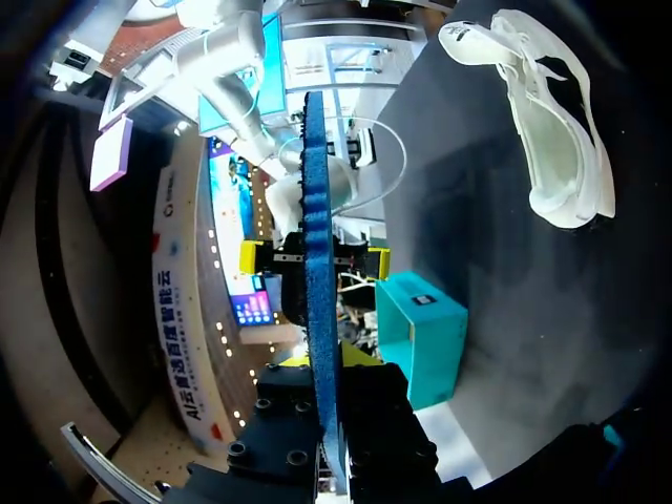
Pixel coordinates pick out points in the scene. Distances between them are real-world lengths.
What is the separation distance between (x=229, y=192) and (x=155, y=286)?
131.74 inches

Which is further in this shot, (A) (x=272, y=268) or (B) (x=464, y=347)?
(B) (x=464, y=347)

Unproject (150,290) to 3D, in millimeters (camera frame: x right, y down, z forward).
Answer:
(-4420, 797, 3959)

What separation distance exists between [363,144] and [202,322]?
5553 mm

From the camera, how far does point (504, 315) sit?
0.301 metres

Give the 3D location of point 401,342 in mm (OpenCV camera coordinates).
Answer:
(273, 347, 826)

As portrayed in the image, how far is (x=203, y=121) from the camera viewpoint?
117.2 cm

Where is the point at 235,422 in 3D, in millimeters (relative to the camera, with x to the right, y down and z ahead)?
(-3135, 5264, 5099)

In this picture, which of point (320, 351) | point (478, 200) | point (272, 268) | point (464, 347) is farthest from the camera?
point (464, 347)

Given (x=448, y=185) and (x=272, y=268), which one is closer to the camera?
(x=272, y=268)

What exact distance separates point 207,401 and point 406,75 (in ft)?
23.177

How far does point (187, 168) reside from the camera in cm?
423.4

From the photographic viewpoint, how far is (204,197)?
5.419m

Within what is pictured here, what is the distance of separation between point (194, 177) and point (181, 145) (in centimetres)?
108.0

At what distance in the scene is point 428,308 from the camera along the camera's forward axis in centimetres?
47.2

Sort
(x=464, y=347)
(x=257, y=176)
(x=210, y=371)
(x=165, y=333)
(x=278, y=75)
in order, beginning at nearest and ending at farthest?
(x=464, y=347)
(x=278, y=75)
(x=165, y=333)
(x=210, y=371)
(x=257, y=176)

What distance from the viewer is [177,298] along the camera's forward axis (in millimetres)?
4487

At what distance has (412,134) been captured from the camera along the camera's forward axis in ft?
1.854

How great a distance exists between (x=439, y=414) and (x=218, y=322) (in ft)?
21.547

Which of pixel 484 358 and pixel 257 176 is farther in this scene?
pixel 257 176

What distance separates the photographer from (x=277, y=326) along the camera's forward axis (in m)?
6.729

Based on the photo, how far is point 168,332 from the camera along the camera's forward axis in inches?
161.89

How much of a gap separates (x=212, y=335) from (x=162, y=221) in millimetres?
3397
